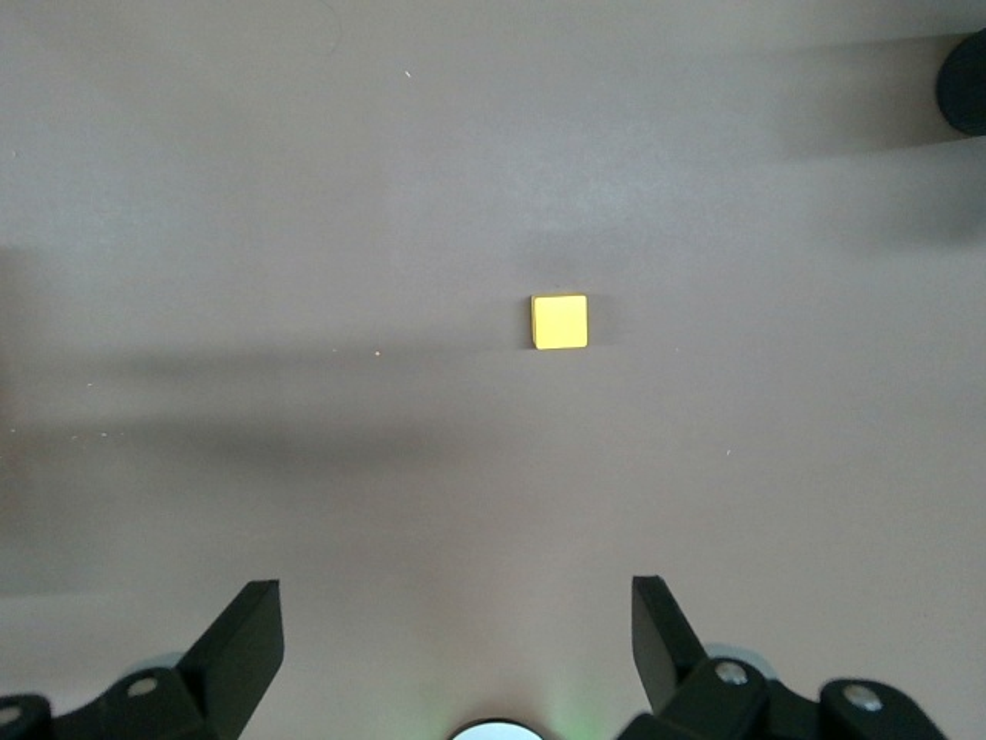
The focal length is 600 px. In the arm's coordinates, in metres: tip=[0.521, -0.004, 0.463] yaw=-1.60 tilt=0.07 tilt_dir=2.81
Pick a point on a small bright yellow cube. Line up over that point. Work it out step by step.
Small bright yellow cube: at (560, 316)
Where the gripper would land: (491, 347)
Error right in the picture: about 0.067 m
Error up in the picture: about 0.036 m
Picture right, in the arm's axes = (cos(yaw), sin(yaw)) = (cos(-1.60), sin(-1.60)) = (-0.029, -1.000)
Picture up, in the arm's axes = (-sin(yaw), cos(yaw)) = (1.000, -0.029)
Move = error right * picture right + error up * picture up = 0.067 * (-0.029, -1.000) + 0.036 * (1.000, -0.029) = (0.034, -0.068) m
Goal = tip + move = (0.521, -0.004) + (0.034, -0.068) = (0.555, -0.072) m
Length of the move = sqrt(0.034^2 + (-0.068)^2) = 0.076 m
Lined up before moving (within 0.02 m)? 0.076 >= 0.02, so no
